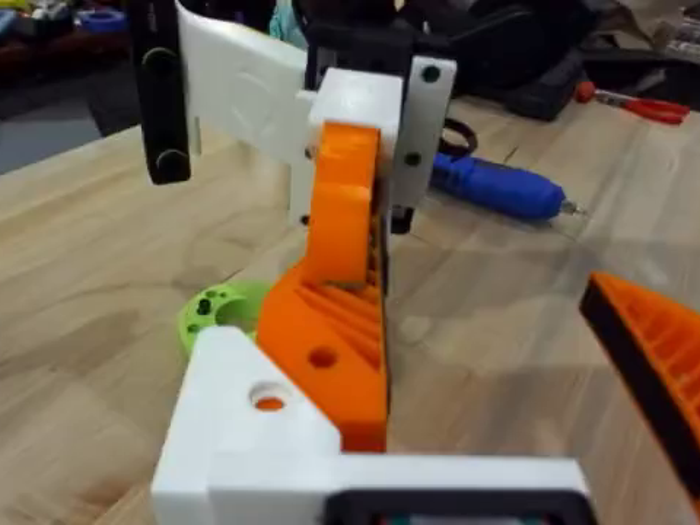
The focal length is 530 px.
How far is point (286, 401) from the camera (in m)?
0.109
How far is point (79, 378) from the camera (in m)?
0.364
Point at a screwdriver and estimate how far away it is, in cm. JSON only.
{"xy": [509, 190], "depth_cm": 53.0}
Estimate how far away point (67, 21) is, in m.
1.369
